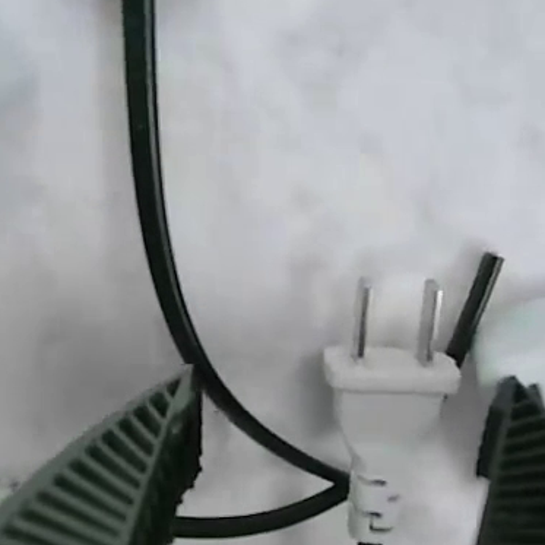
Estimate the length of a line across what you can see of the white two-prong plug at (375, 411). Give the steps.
True size ~ 2.1 cm
Opposite edges: (338, 417), (443, 401)
Size in the image = sqrt((443 - 338)**2 + (417 - 401)**2) = 106 px
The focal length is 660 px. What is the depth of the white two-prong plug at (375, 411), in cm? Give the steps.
Distance from the camera = focal length * true size / size in the image = 660 * 2.1 / 106 = 13.1 cm
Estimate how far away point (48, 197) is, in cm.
12.4
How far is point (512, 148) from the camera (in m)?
0.118
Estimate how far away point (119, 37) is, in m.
0.112
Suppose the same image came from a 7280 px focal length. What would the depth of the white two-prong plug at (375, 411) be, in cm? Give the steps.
Distance from the camera = focal length * true size / size in the image = 7280 * 2.1 / 106 = 144.2 cm
